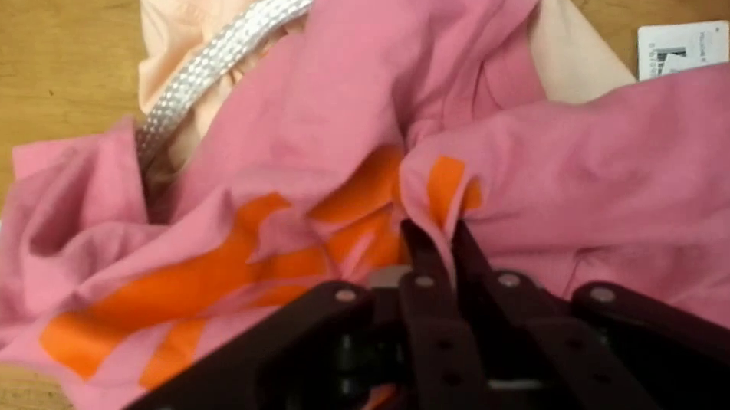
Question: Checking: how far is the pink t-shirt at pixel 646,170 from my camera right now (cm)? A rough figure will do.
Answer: 17 cm.

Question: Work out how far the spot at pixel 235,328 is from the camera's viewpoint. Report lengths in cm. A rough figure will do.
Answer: 15 cm.

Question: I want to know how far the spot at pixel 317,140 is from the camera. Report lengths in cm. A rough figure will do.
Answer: 18 cm.

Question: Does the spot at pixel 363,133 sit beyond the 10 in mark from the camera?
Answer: No.

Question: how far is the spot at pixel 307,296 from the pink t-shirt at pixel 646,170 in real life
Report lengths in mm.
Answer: 107 mm.

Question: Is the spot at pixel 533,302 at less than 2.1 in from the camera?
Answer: No.

